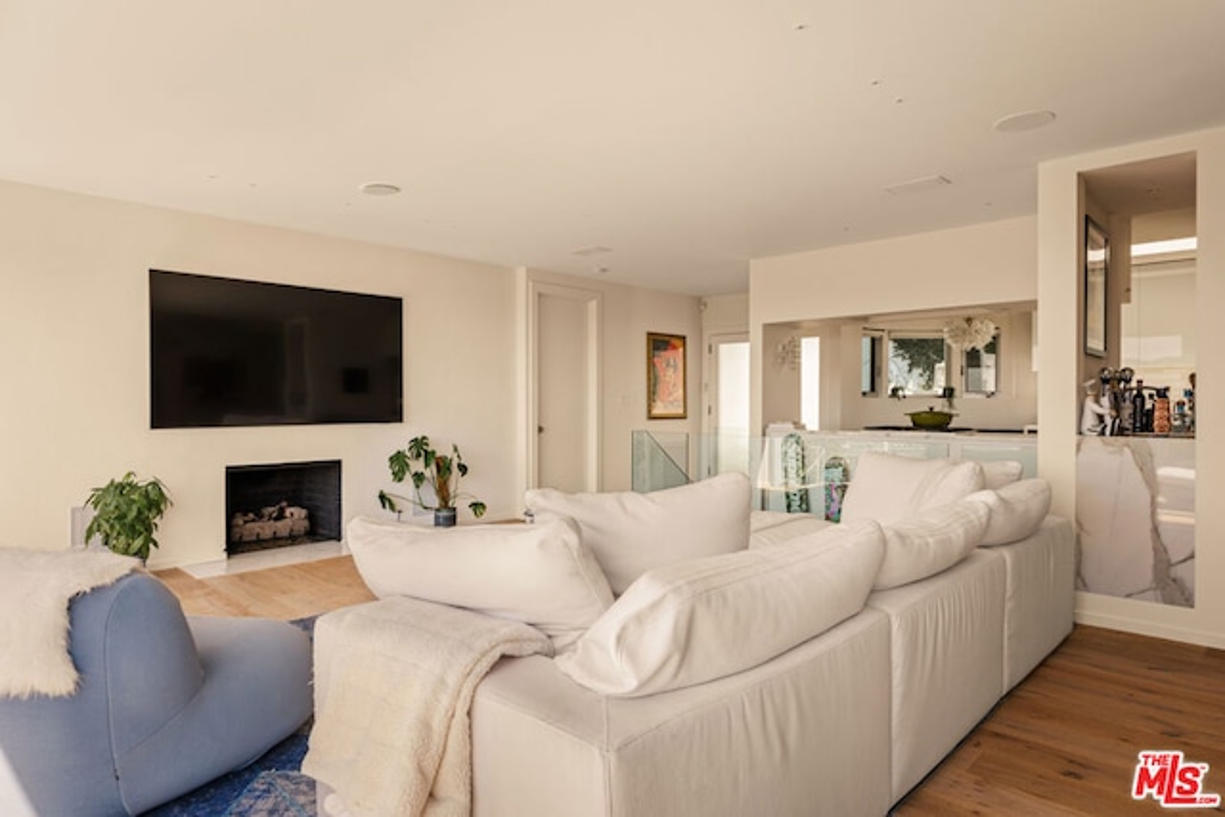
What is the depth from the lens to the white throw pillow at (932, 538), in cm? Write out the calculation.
Opposite edges: (874, 588), (988, 502)
Physical size parallel to the image plane ≈ 43.2 cm
Apparent size = √((988 - 874)² + (588 - 502)²) = 143 px
Focal length ≈ 730 px
Distance from the camera = focal length × physical size / apparent size = 730 × 43.2 / 143 = 220.5 cm
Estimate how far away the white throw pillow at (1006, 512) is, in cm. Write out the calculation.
Opposite edges: (970, 500), (1049, 484)
Physical size parallel to the image plane ≈ 31.6 cm
Apparent size = √((1049 - 970)² + (500 - 484)²) = 81 px
Distance from the camera = focal length × physical size / apparent size = 730 × 31.6 / 81 = 284.8 cm
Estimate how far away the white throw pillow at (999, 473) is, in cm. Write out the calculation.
Opposite edges: (983, 475), (1022, 475)
Physical size parallel to the image plane ≈ 19.7 cm
Apparent size = 1022 - 983 = 39 px
Distance from the camera = focal length × physical size / apparent size = 730 × 19.7 / 39 = 368.7 cm
